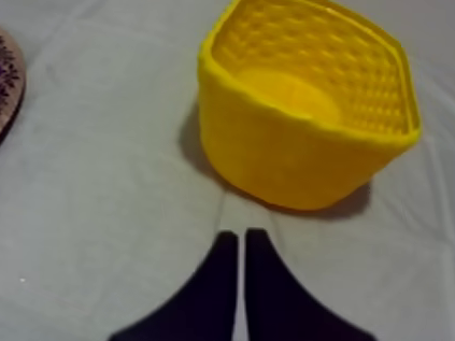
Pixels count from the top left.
Hey, how wide's the yellow basket? Measure in inches.
=> 6.2 inches
Work out how far the yellow basket is from the camera's viewpoint. Measure in inches.
=> 10.7 inches
